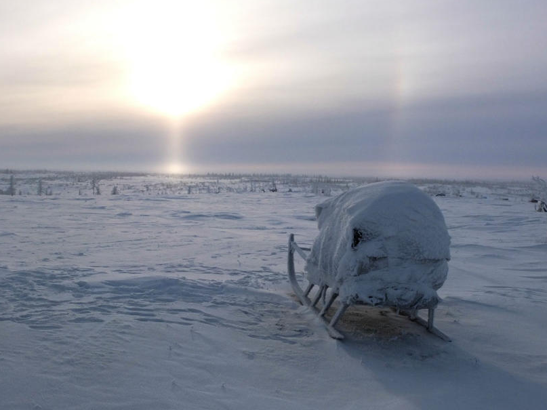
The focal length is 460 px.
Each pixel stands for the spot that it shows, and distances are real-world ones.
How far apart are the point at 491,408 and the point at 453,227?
15.4 m

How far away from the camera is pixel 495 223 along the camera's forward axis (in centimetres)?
2002

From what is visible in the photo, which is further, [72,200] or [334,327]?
[72,200]

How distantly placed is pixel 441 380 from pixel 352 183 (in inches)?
1971

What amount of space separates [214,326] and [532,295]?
19.8 ft

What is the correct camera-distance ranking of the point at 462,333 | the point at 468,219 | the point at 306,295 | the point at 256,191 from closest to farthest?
the point at 462,333, the point at 306,295, the point at 468,219, the point at 256,191

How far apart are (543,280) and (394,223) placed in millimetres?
6207

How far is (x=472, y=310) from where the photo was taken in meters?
7.73

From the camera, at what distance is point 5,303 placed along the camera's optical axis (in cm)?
674

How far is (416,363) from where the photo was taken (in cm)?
556

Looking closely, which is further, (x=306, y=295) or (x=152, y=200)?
(x=152, y=200)

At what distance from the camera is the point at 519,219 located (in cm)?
2136

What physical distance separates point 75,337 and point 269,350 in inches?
91.6

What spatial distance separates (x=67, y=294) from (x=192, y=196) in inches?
939

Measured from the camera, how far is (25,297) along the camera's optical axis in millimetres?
7041

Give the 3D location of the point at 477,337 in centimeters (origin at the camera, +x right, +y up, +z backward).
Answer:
(286, -186, -649)

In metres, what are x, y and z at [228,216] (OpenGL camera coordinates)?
(-1.94, -0.50, -20.20)

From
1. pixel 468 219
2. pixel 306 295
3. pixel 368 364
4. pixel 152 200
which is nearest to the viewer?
pixel 368 364

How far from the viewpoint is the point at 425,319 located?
24.0ft

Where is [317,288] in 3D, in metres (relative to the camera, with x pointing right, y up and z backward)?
(0.83, -1.58, -8.78)

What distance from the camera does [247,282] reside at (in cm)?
896

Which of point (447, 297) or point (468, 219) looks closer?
point (447, 297)

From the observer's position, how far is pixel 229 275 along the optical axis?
31.0ft
